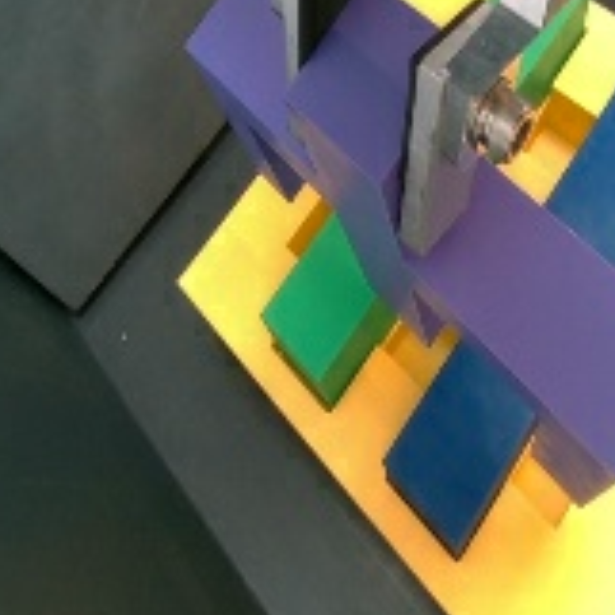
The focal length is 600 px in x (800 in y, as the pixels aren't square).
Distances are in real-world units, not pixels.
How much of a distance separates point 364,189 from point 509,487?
0.14 m

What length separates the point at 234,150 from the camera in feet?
1.31

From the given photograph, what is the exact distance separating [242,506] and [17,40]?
0.24 m

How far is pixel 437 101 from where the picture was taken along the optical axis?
4.66 inches

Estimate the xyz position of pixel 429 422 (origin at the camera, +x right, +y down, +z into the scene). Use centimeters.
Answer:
(4.7, 3.3, 23.1)

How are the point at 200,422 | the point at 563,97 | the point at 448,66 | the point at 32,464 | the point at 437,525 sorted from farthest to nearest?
the point at 200,422 → the point at 563,97 → the point at 32,464 → the point at 437,525 → the point at 448,66

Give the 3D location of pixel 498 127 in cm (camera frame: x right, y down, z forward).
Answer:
(3.7, -2.6, 11.2)

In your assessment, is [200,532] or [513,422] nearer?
[513,422]

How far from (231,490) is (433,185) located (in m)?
0.22

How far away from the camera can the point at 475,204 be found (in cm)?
17.0

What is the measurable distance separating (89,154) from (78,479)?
0.530ft

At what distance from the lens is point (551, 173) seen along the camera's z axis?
0.31 meters

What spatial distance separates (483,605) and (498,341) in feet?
0.36

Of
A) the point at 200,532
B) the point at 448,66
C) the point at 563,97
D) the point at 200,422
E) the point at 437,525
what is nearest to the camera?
the point at 448,66

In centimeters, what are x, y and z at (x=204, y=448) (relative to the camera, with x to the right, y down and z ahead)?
(-5.7, 5.9, 34.1)

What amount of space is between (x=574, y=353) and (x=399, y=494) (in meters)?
0.11

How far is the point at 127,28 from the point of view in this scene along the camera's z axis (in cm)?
37.0

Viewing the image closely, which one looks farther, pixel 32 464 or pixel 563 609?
pixel 32 464

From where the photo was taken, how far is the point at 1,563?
0.710ft

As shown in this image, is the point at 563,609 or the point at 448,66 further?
the point at 563,609

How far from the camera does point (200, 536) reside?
317 millimetres

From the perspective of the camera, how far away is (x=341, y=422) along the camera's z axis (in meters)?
0.27

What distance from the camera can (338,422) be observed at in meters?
0.27
